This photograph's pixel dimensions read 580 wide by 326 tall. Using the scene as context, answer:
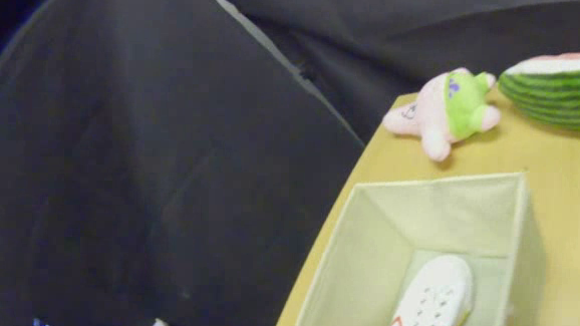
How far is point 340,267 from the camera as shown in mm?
333

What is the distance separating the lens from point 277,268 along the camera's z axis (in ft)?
3.430

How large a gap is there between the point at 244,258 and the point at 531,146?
34.67 inches

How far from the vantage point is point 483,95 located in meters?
0.481

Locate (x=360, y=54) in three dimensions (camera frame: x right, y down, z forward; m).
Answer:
(0.155, -0.331, 0.801)

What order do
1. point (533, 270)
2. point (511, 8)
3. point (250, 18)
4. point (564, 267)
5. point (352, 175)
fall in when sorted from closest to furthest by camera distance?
point (533, 270) < point (564, 267) < point (511, 8) < point (352, 175) < point (250, 18)

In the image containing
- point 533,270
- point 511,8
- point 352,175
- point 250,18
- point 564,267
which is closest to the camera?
point 533,270

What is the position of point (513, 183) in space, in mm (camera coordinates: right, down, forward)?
(184, 13, 224)

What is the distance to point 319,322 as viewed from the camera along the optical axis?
30.4cm

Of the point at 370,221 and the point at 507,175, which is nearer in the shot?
the point at 507,175

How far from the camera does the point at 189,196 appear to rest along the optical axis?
3.021 ft

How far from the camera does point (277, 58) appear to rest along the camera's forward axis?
3.097 ft

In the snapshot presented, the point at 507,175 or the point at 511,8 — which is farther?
the point at 511,8

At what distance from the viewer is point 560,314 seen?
0.216m

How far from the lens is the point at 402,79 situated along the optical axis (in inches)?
31.38

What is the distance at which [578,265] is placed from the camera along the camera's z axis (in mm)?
240

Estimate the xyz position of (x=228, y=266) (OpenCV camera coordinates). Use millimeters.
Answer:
(-217, 353, 982)

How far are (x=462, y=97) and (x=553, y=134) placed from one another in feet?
0.579

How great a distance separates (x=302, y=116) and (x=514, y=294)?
2.927 feet

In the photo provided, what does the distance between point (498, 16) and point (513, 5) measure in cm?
4.7

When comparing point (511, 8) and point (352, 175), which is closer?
point (511, 8)

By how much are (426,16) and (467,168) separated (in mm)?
415

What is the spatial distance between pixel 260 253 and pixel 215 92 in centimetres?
58.2
